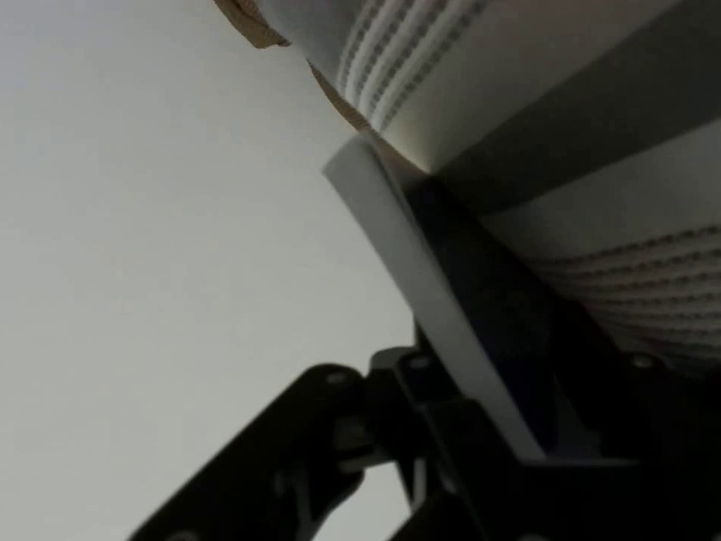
Query: Estimate the distance that separates the wall at pixel (94,263) and the spot at pixel (131,269). (in centimetres) Round it.
Result: 3 centimeters
Query: Depth reading at the wall at pixel (94,263)? (in centimetres) Round it.
Result: 53 centimeters
Query: What's the camera's distance to the spot at pixel (85,252)? (in centimetres) Round it.
Result: 52 centimeters
